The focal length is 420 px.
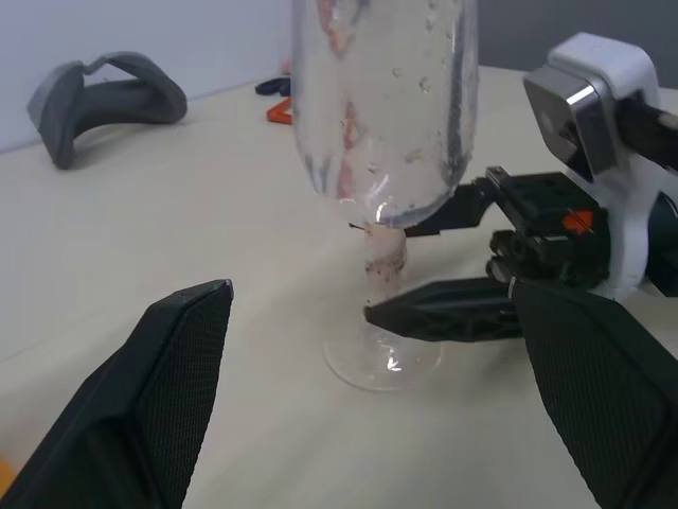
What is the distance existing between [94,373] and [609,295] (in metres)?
0.183

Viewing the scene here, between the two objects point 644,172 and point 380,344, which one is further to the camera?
point 380,344

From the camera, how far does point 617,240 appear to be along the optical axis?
16.3 centimetres

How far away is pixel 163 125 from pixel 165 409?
0.550 metres

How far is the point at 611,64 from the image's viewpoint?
13.8 centimetres

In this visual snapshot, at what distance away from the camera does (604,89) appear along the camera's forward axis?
0.456 ft

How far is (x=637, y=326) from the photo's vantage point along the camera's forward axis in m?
0.070

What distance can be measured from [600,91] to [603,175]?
0.036 meters

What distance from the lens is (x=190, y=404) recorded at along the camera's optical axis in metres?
0.074

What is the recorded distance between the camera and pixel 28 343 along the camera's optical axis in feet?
0.822

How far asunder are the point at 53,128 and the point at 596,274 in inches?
20.05

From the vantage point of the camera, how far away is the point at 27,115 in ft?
1.720

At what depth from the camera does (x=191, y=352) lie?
0.075 m

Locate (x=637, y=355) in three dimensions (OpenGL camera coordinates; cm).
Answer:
(4.6, -1.5, -6.3)

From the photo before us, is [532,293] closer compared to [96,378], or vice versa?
[96,378]

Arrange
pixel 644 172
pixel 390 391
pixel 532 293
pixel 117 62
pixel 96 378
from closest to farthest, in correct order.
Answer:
pixel 96 378 < pixel 532 293 < pixel 644 172 < pixel 390 391 < pixel 117 62

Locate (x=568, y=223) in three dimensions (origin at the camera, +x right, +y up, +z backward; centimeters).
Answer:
(9.3, 1.4, -16.9)

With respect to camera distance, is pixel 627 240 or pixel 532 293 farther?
pixel 627 240

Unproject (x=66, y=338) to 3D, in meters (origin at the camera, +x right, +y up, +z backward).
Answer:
(-0.166, -0.050, -0.252)

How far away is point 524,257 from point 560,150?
0.046m

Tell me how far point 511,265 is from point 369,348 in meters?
0.089

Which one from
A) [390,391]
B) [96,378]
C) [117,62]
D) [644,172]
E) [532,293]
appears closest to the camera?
[96,378]

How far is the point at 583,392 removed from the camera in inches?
2.89
